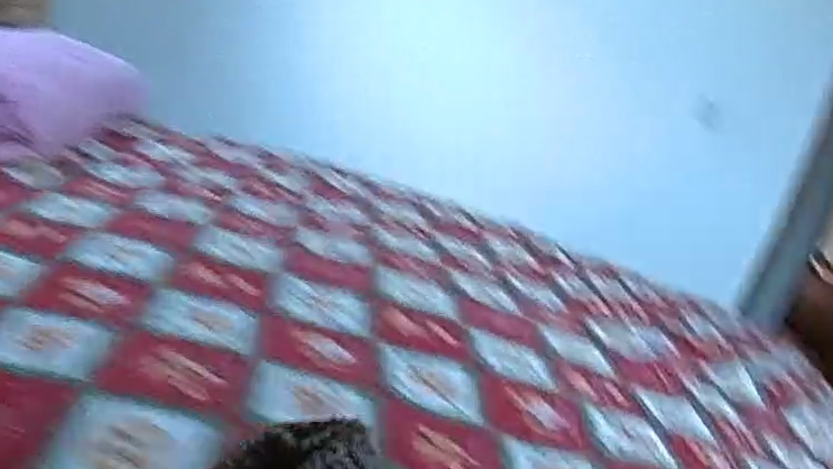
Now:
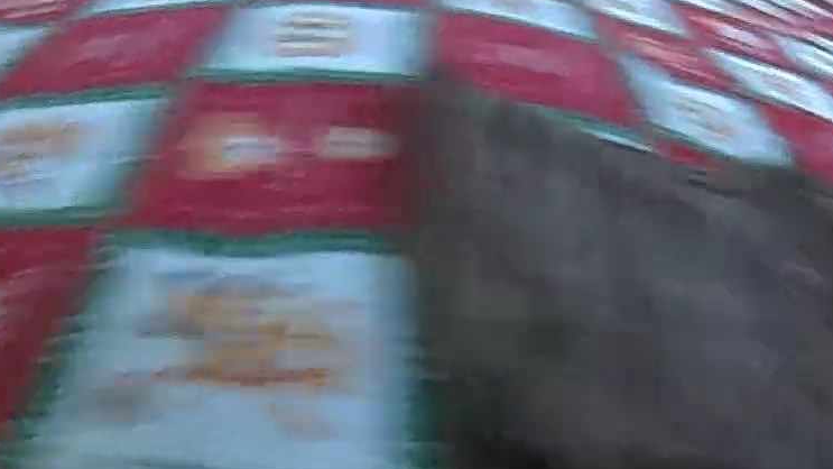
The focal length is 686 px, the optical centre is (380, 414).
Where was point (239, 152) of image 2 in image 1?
out of view
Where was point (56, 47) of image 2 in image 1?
out of view
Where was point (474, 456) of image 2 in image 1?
out of view
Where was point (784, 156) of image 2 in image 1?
out of view
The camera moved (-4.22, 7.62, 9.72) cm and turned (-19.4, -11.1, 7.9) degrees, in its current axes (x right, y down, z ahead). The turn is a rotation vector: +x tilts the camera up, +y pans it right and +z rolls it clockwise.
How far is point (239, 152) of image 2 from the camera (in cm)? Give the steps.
Match in image 1: out of view, so can't triangulate
Depth by eye ≈ 21.3 cm
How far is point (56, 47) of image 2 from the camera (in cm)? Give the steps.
Match in image 1: out of view, so can't triangulate
Depth by eye ≈ 27.0 cm
